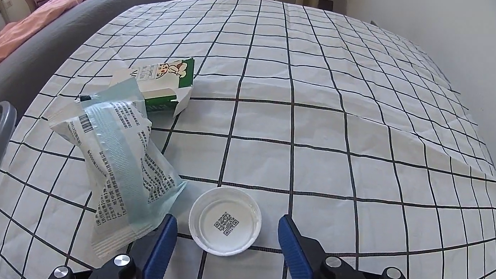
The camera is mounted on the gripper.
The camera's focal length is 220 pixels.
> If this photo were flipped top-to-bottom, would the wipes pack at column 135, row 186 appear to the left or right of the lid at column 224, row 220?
left
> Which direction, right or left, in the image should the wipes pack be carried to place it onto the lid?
right
